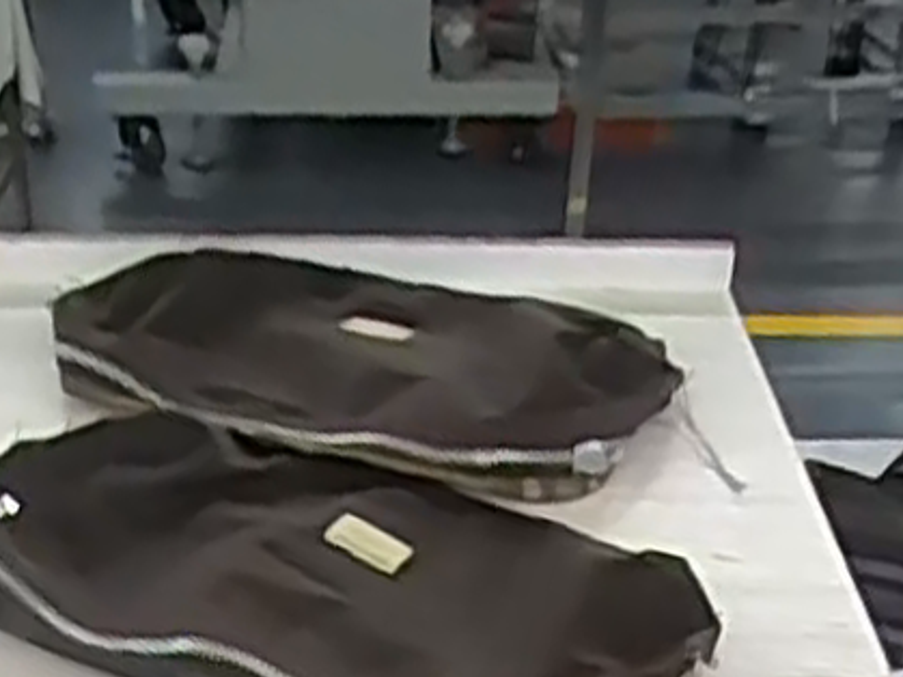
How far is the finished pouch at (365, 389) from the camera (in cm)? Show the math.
Edges: (54, 305), (648, 422)
Actual size ≈ 25.6 cm
Size in pixels = √((648 − 54)² + (422 − 305)²) = 605 px
Focal length ≈ 1590 px
Distance = focal length × actual size ÷ size in pixels = 1590 × 25.6 ÷ 605 = 67.3 cm
